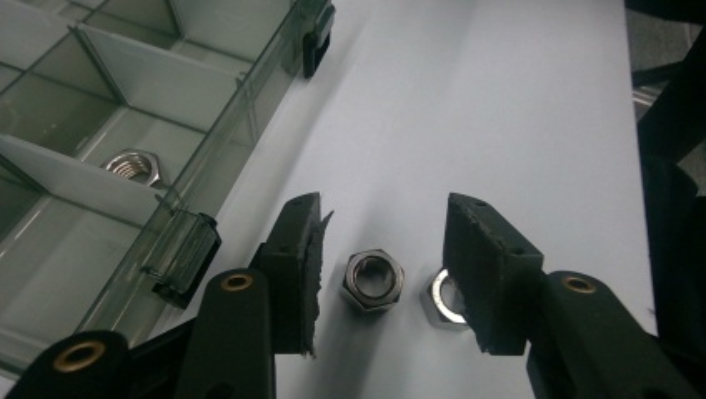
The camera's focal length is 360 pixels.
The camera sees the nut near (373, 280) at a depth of 5 inches.
